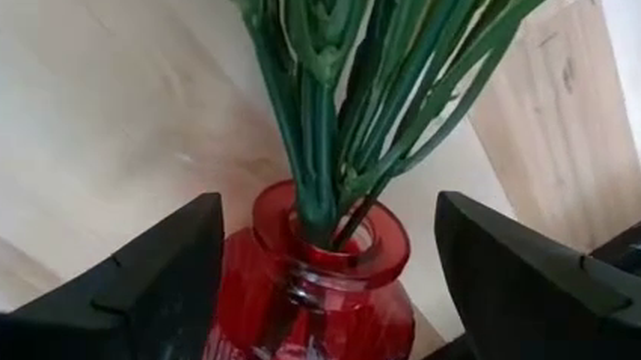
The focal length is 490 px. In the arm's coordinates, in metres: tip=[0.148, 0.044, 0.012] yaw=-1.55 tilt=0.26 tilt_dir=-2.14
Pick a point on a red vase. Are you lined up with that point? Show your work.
Red vase: at (306, 295)
Spot straight below the gripper: (333, 213)
Gap right in the image ≈ -0.008 m
Gap up in the image ≈ -0.012 m
Image right, in the arm's axes = (cos(yaw), sin(yaw)) = (cos(-1.55), sin(-1.55)) = (0.021, -1.000)
Image up, in the arm's axes = (-sin(yaw), cos(yaw)) = (1.000, 0.021)
Move = gap right · image right + gap up · image up = -0.008 · (0.021, -1.000) + (-0.012) · (1.000, 0.021) = (-0.012, 0.008) m
New position = tip + move = (0.148, 0.044) + (-0.012, 0.008) = (0.136, 0.052) m
Length of the move = √((-0.012)² + 0.008²) = 0.014 m
Lined up (within 0.02 m)? 0.014 < 0.02, so yes
